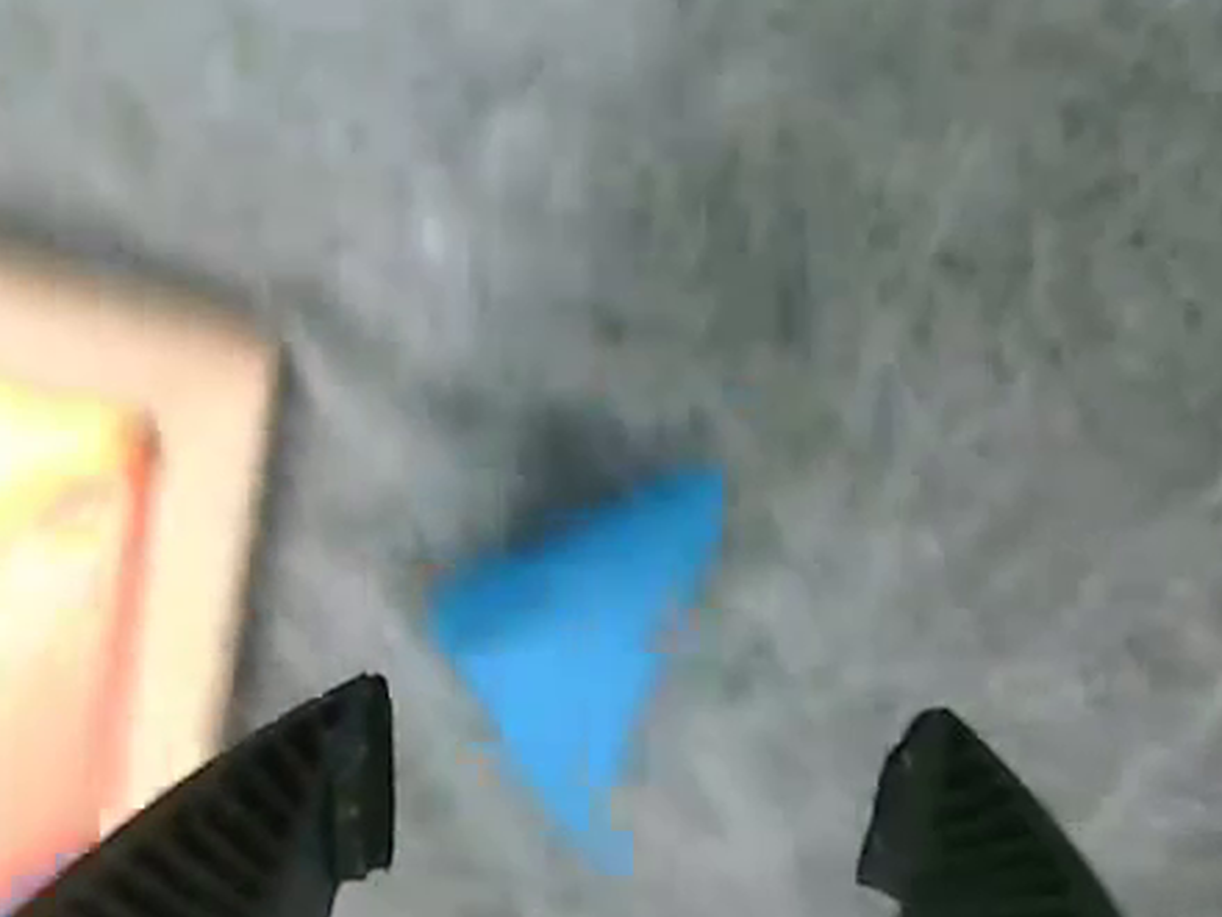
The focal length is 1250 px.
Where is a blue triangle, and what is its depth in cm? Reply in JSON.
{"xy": [551, 629], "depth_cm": 13.6}
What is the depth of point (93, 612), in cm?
13.6
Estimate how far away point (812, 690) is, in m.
0.147
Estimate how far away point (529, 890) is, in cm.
15.9
